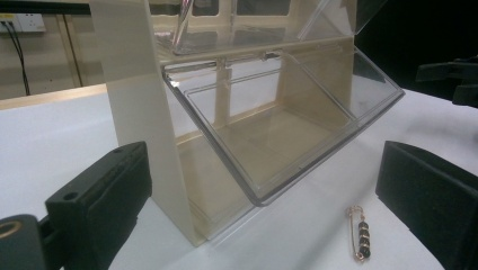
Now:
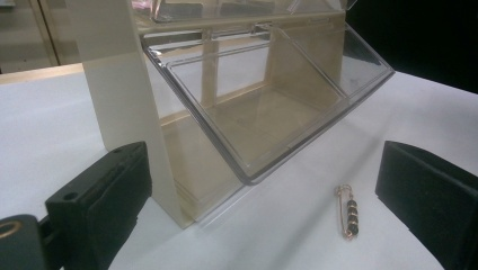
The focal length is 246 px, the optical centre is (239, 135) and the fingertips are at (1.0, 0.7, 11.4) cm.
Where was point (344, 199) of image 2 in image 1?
[355, 220]
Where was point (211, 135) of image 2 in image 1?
[223, 156]
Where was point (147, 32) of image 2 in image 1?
[167, 63]
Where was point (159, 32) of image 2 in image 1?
[178, 63]
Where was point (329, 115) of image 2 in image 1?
[340, 136]
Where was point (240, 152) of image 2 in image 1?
[250, 173]
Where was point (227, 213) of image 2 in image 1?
[238, 232]
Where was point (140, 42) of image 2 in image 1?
[161, 71]
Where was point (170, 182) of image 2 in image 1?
[185, 201]
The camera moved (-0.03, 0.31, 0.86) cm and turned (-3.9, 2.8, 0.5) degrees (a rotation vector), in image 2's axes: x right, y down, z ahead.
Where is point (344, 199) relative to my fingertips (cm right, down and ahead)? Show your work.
Same point in image 1: (355, 220)
Lens distortion: small
With the camera's turn undone = (355, 220) rotated by (3.9, -2.8, -0.5) degrees = (339, 199)
Disparity in x = 339 - 344 = -5 px, too small to triangulate
Depth ≈ 21.8 cm
Right of the camera = (x - centre x) · depth / focal length = (344 - 239) · 21.8 / 246 = 9.3 cm
Down from the camera = (y - centre y) · depth / focal length = (199 - 135) · 21.8 / 246 = 5.7 cm
From the fingertips = (right, down, depth) - fingertips = (9.3, 5.7, 21.8) - (1.0, 0.7, 11.4) = (8.3, 5.0, 10.4) cm
Between the fingers? no
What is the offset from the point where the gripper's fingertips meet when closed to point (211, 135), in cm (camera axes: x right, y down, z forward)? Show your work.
Same point in image 1: (223, 156)
Lens distortion: small
With the camera's turn undone = (223, 156) rotated by (3.9, -2.8, -0.5) degrees = (211, 139)
Disparity in y = 139 - 135 = 4 px, too small to triangulate
Depth ≈ 11.9 cm
Right of the camera = (x - centre x) · depth / focal length = (211 - 239) · 11.9 / 246 = -1.4 cm
Down from the camera = (y - centre y) · depth / focal length = (135 - 135) · 11.9 / 246 = 0.0 cm
From the fingertips = (right, down, depth) - fingertips = (-1.4, 0.0, 11.9) - (1.0, 0.7, 11.4) = (-2.4, -0.7, 0.5) cm
Between the fingers? maybe
